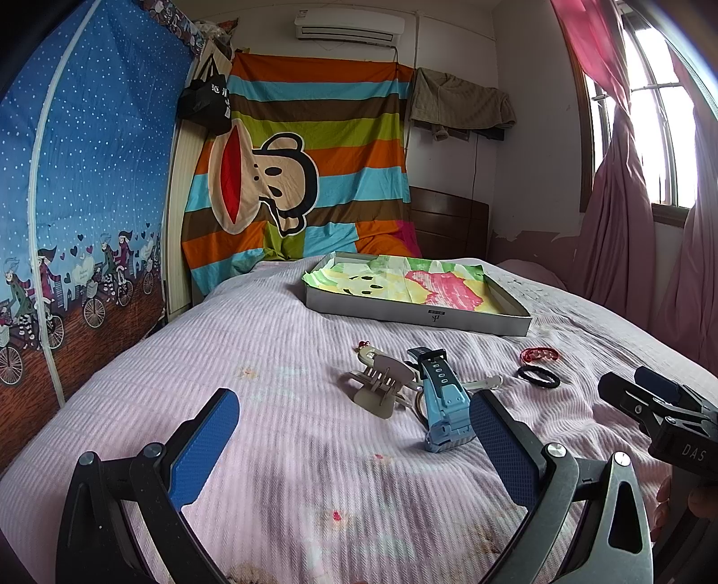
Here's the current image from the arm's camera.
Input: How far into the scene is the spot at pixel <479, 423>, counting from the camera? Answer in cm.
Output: 9.9
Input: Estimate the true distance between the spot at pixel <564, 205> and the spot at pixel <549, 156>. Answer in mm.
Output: 351
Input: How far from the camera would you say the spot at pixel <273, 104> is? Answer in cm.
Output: 130.0
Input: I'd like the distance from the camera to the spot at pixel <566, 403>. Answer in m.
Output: 0.218
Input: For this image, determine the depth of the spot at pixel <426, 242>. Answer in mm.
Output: 1743
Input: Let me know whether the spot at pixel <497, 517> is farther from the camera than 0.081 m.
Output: Yes.
